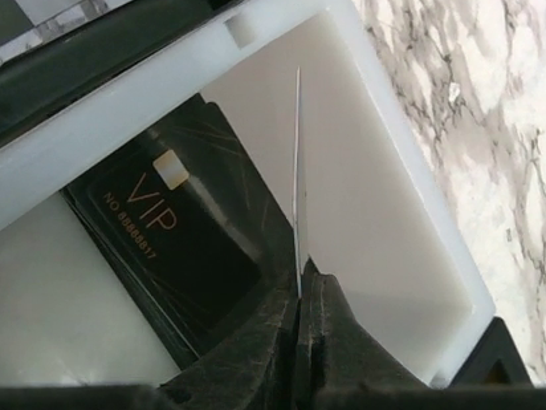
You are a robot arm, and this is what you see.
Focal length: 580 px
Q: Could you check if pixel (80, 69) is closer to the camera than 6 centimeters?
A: No.
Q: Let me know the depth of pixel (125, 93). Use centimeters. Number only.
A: 11.3
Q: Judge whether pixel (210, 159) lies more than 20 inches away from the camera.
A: No.
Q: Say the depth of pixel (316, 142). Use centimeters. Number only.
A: 17.2
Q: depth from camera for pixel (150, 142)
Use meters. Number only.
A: 0.185
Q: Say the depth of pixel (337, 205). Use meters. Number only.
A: 0.181
